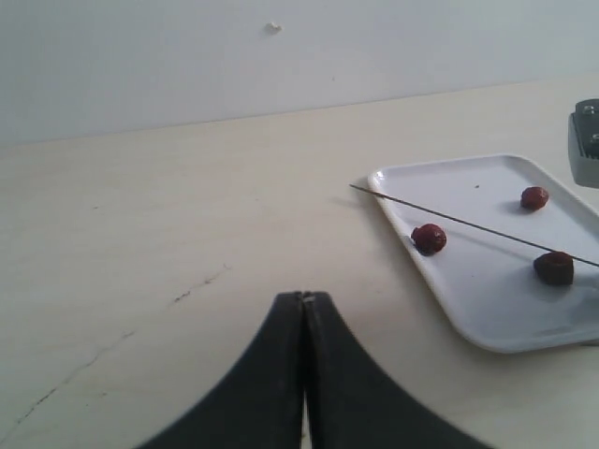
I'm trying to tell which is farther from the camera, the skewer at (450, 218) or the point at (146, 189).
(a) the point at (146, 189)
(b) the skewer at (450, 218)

(a) the point at (146, 189)

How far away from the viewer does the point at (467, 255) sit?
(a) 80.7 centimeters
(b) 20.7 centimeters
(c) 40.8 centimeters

(c) 40.8 centimeters

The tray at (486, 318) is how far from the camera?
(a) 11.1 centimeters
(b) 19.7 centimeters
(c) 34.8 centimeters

(c) 34.8 centimeters

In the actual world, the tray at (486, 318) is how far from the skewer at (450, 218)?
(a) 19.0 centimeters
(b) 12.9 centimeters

(b) 12.9 centimeters

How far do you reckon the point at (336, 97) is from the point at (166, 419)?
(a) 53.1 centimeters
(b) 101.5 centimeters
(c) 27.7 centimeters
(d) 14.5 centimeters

(a) 53.1 centimeters

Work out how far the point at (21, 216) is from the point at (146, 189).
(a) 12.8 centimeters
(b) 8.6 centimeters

(a) 12.8 centimeters

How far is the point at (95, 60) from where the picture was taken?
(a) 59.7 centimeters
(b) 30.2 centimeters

(a) 59.7 centimeters

